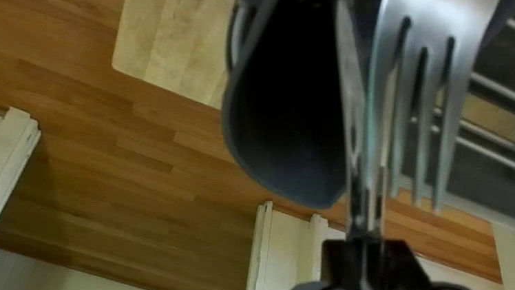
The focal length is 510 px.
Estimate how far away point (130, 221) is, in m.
2.153
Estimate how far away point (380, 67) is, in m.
0.122
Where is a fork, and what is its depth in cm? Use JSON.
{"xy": [440, 3], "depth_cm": 11.3}
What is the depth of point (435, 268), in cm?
204.6
